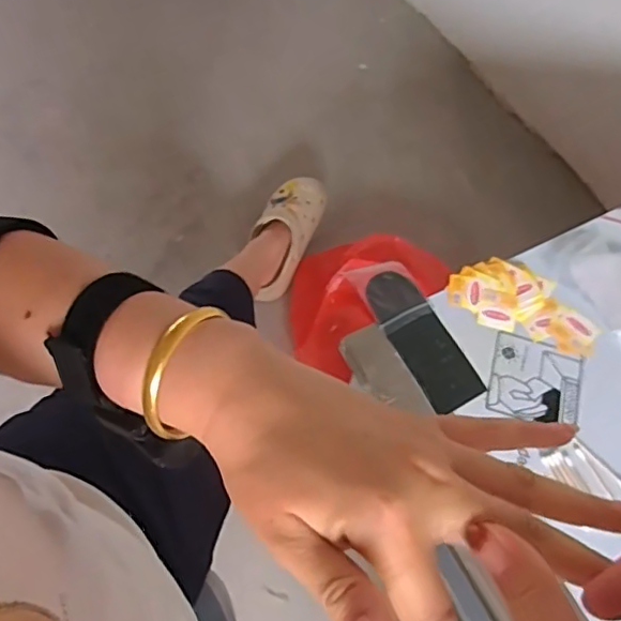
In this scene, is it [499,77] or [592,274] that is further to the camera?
[499,77]

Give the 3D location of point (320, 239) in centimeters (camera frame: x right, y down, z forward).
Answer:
(1.7, -16.1, 133.6)

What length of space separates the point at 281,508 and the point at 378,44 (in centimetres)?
151.3

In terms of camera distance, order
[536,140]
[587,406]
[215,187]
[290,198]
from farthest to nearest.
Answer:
[536,140] → [215,187] → [290,198] → [587,406]

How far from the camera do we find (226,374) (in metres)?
0.27

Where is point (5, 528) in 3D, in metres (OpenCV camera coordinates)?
(-0.118, 0.083, 0.231)

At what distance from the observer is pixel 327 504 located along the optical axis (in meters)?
0.23

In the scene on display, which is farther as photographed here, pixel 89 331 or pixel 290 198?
pixel 290 198

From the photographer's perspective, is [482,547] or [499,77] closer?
[482,547]

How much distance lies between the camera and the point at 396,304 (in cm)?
69.8

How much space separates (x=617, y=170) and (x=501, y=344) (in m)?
0.85

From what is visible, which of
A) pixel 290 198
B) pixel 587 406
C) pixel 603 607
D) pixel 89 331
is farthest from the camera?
pixel 290 198

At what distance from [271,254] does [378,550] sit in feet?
2.99

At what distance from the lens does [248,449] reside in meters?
0.25

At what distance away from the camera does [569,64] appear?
1.39 m

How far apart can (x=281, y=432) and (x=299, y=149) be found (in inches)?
45.56

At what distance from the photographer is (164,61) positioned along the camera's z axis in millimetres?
1534

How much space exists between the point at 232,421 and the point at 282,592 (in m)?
0.81

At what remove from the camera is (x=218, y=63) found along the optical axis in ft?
5.06

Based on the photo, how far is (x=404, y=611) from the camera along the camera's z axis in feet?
0.74

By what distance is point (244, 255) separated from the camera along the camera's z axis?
108.9 centimetres

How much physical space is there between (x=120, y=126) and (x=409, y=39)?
2.581ft

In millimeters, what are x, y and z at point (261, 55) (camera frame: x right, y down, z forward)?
(-133, -675, 1551)
